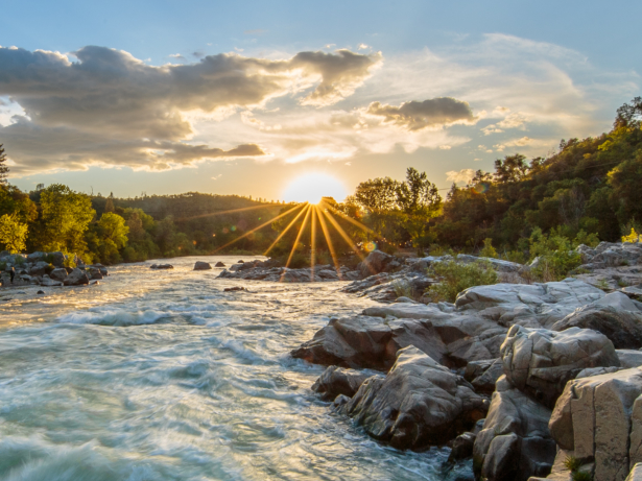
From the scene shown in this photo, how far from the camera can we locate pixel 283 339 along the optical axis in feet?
59.1

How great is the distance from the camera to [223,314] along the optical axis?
23.4m

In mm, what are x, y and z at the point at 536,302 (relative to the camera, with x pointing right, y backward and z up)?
(4876, -17045, -1667)

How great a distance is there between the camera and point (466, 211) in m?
71.9

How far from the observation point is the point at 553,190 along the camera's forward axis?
228 ft

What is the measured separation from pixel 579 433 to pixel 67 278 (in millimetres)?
39863

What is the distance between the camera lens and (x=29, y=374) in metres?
11.7

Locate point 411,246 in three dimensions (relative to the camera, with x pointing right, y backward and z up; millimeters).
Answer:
(7859, -68533, -984)

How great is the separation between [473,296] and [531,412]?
8923 mm

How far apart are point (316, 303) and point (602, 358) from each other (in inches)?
779

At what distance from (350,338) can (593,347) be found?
228 inches

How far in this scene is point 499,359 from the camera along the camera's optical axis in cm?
1262

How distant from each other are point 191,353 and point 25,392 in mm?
5532

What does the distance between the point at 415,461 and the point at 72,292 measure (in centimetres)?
2887

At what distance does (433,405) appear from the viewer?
32.4 feet

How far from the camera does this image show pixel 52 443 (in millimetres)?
7787

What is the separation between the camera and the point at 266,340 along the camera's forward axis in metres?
17.7

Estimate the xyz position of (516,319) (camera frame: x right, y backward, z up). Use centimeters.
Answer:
(411, -1575, -198)
